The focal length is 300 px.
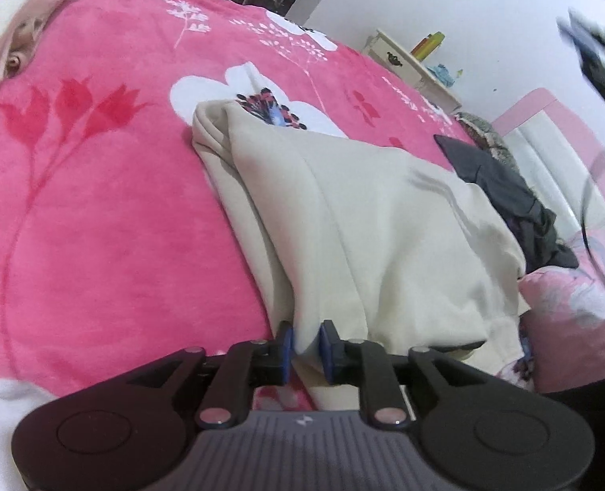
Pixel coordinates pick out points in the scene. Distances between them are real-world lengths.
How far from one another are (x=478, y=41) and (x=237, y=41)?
1704 millimetres

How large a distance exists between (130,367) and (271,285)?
9.3 centimetres

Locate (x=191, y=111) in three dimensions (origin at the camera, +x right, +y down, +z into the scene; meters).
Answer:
(-0.100, -0.122, 0.236)

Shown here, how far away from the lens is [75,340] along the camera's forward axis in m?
0.101

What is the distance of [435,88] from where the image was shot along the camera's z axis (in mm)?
1315

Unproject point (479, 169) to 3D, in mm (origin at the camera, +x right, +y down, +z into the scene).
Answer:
(410, -182, 591)

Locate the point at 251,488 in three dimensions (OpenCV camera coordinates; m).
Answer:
(-0.009, 0.042, 0.038)

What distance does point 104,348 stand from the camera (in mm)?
108

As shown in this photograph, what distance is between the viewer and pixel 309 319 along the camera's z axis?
154mm

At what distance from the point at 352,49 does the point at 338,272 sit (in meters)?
0.744

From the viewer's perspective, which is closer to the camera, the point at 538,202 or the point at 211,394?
the point at 211,394

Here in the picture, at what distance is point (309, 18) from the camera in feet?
4.359

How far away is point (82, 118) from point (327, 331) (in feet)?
0.741

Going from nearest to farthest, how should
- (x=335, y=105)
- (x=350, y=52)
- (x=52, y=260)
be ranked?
1. (x=52, y=260)
2. (x=335, y=105)
3. (x=350, y=52)

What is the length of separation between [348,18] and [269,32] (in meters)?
1.344

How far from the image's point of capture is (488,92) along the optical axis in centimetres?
130.7

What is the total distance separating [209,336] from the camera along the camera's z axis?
0.478 ft

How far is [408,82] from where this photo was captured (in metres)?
1.347

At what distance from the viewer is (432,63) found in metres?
1.457

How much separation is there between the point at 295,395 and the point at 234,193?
0.135m

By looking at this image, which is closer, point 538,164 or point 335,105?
point 335,105

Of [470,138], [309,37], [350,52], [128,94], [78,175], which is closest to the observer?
[78,175]

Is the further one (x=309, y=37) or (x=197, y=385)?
(x=309, y=37)
